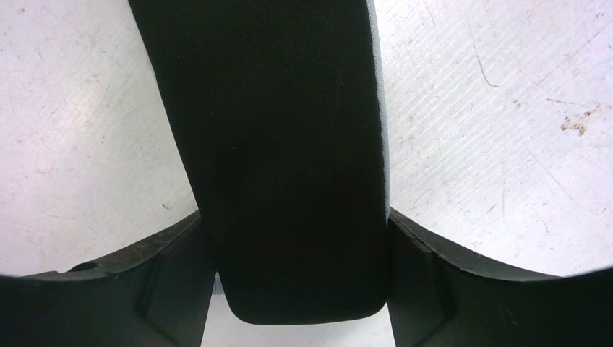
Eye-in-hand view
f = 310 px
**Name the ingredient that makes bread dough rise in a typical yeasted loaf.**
Yeast

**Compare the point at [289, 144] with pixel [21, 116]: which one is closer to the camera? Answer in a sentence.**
In the comparison between the point at [289, 144] and pixel [21, 116], the closer to the camera is the point at [289, 144].

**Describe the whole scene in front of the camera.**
A long, flat black object with rounded corners and a pale edge fills the middle of the view, running down from the top. Dark gripper fingers reach in from the lower left and right on either side of it. Behind it is a pale, scratched surface with a few small brownish marks.

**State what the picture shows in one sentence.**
A flat black object with rounded corners sits between two dark gripper fingers above a scuffed, whitish surface.

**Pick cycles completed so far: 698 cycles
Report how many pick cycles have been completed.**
698 cycles

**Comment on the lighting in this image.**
Bright, with the black areas very dark

